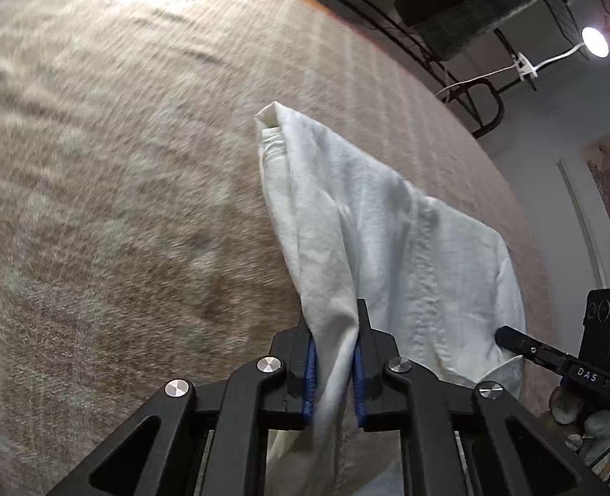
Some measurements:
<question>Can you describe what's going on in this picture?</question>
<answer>A black two-fingered gripper is working with a piece of white fabric on a surface covered in brownish, faintly striped cloth. Another black robotic gripper or arm part marked "DAS" reaches in from the right. In the upper right there is a grey wall, a dark metal frame and a small glowing light.</answer>
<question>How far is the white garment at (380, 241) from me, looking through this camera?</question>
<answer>16.1 centimeters.</answer>
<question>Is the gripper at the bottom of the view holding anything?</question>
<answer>Yes, it has a fold of white fabric between its two fingers.</answer>
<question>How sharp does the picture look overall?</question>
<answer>It looks a bit soft and grainy, though the main objects are still easy to make out.</answer>
